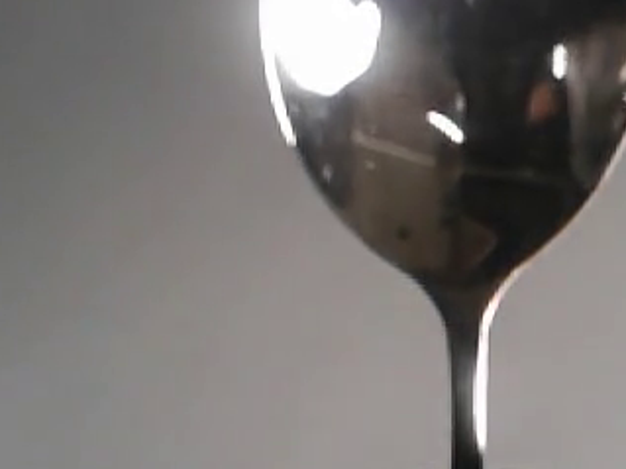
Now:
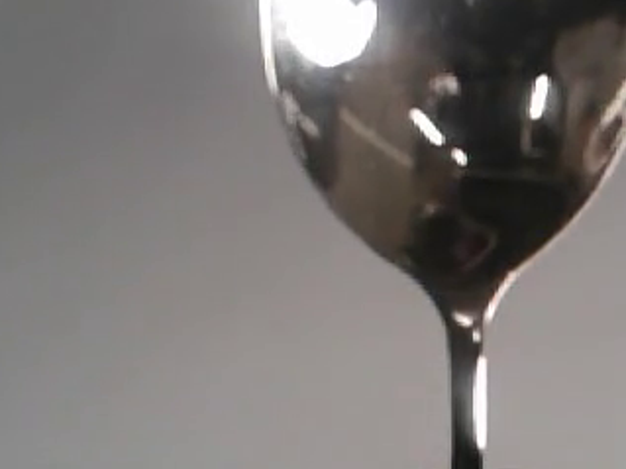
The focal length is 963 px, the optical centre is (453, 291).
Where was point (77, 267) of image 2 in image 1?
[171, 185]
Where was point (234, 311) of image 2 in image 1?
[300, 204]
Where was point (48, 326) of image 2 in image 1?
[154, 237]
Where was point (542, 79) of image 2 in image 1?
moved
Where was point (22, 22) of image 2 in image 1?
out of view
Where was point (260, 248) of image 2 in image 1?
hidden
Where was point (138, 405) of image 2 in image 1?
[233, 294]
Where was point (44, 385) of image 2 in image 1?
[158, 286]
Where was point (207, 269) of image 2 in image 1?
[273, 172]
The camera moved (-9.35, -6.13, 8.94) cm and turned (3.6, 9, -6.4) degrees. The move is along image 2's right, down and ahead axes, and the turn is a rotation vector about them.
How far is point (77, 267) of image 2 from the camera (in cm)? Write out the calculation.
In image 1: (171, 185)
Lens distortion: small
Without the rotation = (171, 185) rotated by (-3.6, -9, 6.4) degrees = (11, 200)
Disparity in y = 200 - 267 = -67 px
Pixels from centre = 200 - 291 = -91 px
Depth = (focal length · move down - pixels from centre · move ahead) / disparity = (963 · (-6.13) - (-91) · 8.94) / (-67) = (-5903.19 - (-813.54)) / (-67) = -5089.65 / (-67) = 76.0 cm
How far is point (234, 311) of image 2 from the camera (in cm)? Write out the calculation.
In image 1: (300, 204)
Lens distortion: small
Without the rotation = (300, 204) rotated by (-3.6, -9, 6.4) degrees = (149, 237)
Disparity in x = 149 - 234 = -85 px
Pixels from centre = 149 - 453 = -304 px
Depth = (focal length · move right - pixels from centre · move ahead) / disparity = (963 · (-9.35) - (-304) · 8.94) / (-85) = (-9004.05 - (-2717.76)) / (-85) = -6286.29 / (-85) = 74.0 cm
